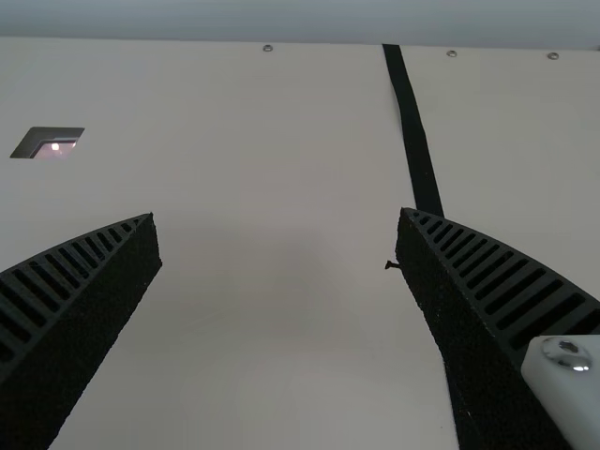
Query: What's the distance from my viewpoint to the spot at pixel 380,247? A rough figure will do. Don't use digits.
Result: Thirty-two centimetres
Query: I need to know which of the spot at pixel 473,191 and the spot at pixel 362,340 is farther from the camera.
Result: The spot at pixel 473,191
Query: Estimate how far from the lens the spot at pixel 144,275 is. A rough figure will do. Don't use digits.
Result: Eleven centimetres
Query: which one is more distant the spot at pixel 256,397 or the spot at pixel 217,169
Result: The spot at pixel 217,169
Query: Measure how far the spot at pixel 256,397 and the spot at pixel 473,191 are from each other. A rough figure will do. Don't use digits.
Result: Twenty-seven centimetres
